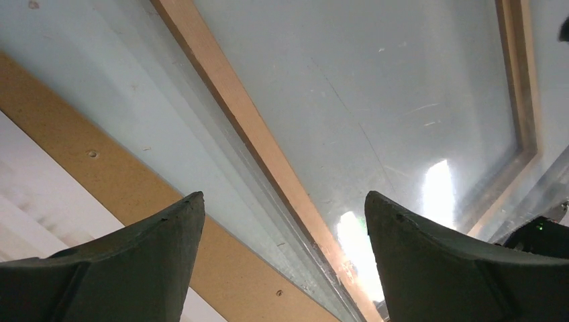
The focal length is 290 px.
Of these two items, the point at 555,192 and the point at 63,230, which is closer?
the point at 63,230

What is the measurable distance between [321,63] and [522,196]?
0.404 metres

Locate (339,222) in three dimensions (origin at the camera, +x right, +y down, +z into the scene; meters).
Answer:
(0.049, 0.056, 0.266)

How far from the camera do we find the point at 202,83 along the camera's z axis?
0.613 feet

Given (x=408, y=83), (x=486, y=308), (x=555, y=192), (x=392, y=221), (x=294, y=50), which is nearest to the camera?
(x=486, y=308)

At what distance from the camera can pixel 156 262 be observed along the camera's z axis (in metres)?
0.094

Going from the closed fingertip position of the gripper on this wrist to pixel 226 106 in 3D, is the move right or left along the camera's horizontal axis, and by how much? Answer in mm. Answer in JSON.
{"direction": "left", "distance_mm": 38}

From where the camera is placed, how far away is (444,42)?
0.286 meters

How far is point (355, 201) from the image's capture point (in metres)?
0.270

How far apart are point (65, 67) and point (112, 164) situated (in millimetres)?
57

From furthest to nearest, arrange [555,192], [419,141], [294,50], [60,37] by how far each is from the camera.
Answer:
1. [555,192]
2. [419,141]
3. [294,50]
4. [60,37]

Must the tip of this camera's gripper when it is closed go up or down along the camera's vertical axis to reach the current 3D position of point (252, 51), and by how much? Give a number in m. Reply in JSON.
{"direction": "up", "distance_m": 0.094}

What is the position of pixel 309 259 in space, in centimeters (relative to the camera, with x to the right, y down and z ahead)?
(2.1, 8.7, 25.7)

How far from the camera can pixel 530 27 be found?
332 millimetres

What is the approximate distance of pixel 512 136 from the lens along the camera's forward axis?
1.246ft

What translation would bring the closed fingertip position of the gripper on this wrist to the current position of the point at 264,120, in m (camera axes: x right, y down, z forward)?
(-0.014, -0.049, 0.063)

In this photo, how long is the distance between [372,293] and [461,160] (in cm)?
18.6

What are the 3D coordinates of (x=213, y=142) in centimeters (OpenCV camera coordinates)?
(-5.0, -1.3, 19.7)

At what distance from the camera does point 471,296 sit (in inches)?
2.48

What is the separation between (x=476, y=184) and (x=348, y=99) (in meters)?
0.236

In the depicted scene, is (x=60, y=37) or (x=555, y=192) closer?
(x=60, y=37)

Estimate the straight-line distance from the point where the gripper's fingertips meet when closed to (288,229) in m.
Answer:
0.098

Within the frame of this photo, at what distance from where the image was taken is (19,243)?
15.7 centimetres

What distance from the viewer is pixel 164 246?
3.93 inches

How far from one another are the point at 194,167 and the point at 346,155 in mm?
130

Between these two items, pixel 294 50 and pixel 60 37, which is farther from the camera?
pixel 294 50

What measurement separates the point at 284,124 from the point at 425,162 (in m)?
0.174
